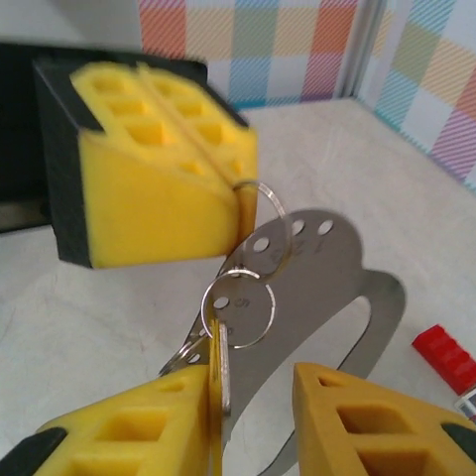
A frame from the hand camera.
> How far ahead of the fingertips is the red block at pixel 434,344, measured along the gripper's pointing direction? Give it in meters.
approximately 0.239 meters
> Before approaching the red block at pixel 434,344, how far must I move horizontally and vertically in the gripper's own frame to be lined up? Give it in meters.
right: 0.189 meters, then down: 0.197 meters
